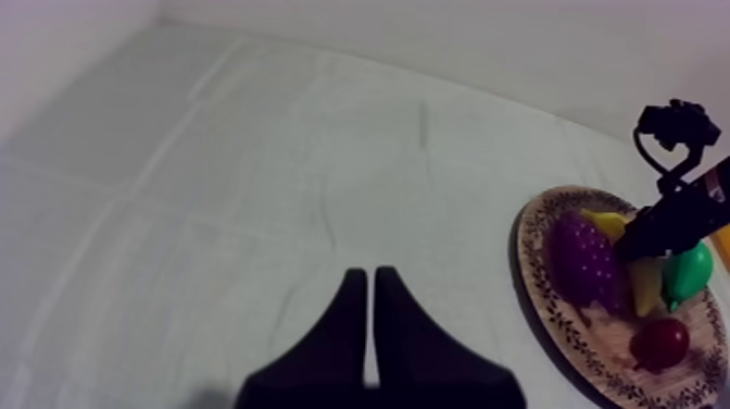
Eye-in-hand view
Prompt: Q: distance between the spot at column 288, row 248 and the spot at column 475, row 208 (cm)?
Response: 20.1

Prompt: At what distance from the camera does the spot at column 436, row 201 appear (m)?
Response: 0.428

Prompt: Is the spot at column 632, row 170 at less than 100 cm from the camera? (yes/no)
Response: yes

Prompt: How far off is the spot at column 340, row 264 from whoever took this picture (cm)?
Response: 35.0

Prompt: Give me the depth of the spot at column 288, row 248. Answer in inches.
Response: 13.7

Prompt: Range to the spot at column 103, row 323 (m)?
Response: 0.265

